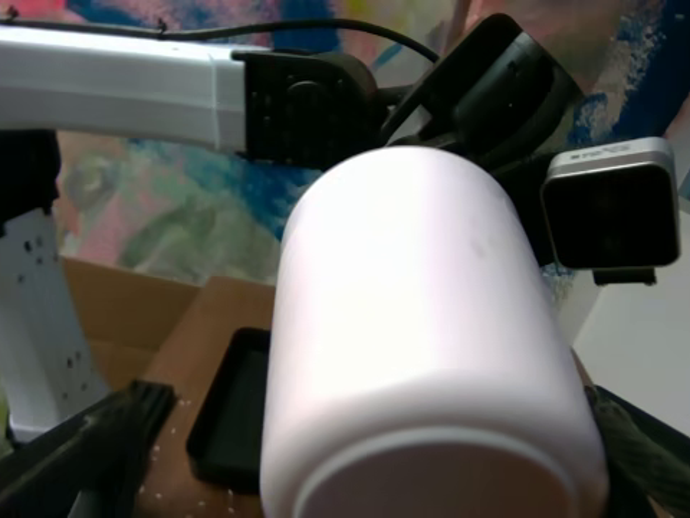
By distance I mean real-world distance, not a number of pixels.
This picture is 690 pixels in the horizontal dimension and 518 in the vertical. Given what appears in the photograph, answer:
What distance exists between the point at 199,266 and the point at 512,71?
0.907 metres

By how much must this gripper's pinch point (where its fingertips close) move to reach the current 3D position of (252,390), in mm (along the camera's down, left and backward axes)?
(166, 144, -622)

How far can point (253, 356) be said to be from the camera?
30.95 inches

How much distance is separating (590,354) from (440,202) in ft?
3.232

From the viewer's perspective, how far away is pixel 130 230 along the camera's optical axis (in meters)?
1.002

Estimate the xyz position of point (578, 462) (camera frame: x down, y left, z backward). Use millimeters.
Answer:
(32, -37, -72)

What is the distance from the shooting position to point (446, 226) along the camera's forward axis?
0.104 metres

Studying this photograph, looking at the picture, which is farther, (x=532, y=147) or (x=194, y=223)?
(x=194, y=223)

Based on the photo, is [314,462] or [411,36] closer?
[314,462]

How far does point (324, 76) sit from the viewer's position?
0.232 metres

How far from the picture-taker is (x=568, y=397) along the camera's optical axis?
78 millimetres

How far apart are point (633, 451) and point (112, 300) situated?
114.0cm

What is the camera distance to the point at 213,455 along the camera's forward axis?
23.83 inches

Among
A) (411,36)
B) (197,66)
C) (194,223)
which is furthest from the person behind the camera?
(194,223)

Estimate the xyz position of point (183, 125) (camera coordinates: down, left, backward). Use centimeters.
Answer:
(-7.3, 8.8, -25.7)

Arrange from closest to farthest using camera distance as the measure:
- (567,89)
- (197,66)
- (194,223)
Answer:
(567,89)
(197,66)
(194,223)

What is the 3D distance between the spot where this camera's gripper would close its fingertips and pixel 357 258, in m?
0.035

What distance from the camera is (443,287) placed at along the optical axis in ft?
0.295

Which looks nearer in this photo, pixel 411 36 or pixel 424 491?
pixel 424 491

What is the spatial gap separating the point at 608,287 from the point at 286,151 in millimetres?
897

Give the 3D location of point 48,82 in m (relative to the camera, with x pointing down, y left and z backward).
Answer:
(-0.097, 0.164, -0.261)

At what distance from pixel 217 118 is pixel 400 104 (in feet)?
0.319

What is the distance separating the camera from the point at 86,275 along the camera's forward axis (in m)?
1.037

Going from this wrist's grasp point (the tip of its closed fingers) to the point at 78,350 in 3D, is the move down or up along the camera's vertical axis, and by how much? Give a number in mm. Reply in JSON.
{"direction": "down", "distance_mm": 46}

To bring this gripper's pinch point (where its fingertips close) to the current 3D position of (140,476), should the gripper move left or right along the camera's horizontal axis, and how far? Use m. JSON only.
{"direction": "left", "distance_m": 0.041}

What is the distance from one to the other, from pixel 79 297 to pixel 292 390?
3.721 feet

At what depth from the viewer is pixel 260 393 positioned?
71.3 centimetres
